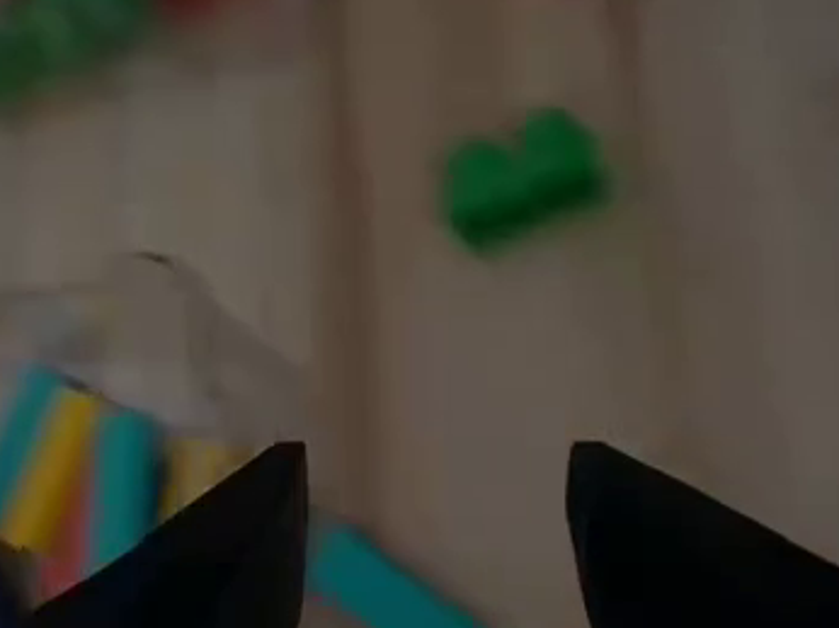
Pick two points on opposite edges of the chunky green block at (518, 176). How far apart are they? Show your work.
Actual size: about 6.3 cm
Edge pixels: (445, 209), (596, 142)
Size in pixels = sqrt((596 - 445)^2 + (209 - 142)^2) = 165 px
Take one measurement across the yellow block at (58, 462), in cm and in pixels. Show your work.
Actual size: about 7.4 cm
Edge pixels: (20, 546), (89, 396)
Size in pixels = sqrt((89 - 20)^2 + (546 - 396)^2) = 165 px
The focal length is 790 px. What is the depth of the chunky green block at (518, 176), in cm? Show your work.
Distance = focal length * actual size / size in pixels = 790 * 6.3 / 165 = 30.2 cm
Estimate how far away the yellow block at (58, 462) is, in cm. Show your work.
Distance = focal length * actual size / size in pixels = 790 * 7.4 / 165 = 35.4 cm
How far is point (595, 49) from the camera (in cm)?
34.2
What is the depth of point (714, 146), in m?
0.316
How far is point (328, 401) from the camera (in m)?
0.344
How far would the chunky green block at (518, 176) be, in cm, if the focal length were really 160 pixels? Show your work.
Distance = focal length * actual size / size in pixels = 160 * 6.3 / 165 = 6.1 cm
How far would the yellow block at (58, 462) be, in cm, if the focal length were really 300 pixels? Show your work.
Distance = focal length * actual size / size in pixels = 300 * 7.4 / 165 = 13.5 cm
